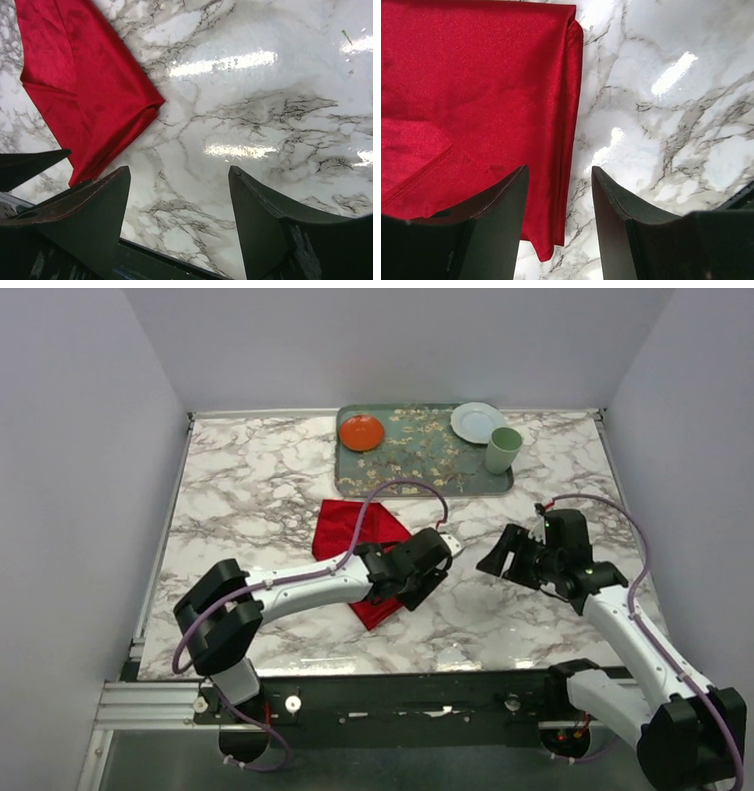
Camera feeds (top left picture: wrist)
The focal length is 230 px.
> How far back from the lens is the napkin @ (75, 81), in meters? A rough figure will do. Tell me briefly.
The camera is separated from the napkin @ (75, 81) by 0.34 meters.
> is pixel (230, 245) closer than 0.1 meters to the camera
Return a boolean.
false
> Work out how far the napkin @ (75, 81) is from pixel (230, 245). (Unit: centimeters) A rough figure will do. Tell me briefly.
The actual distance between the napkin @ (75, 81) and pixel (230, 245) is close to 31 centimeters.
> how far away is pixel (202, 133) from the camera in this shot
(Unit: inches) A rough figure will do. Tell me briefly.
The camera is separated from pixel (202, 133) by 10 inches.
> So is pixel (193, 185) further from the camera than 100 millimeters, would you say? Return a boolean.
true
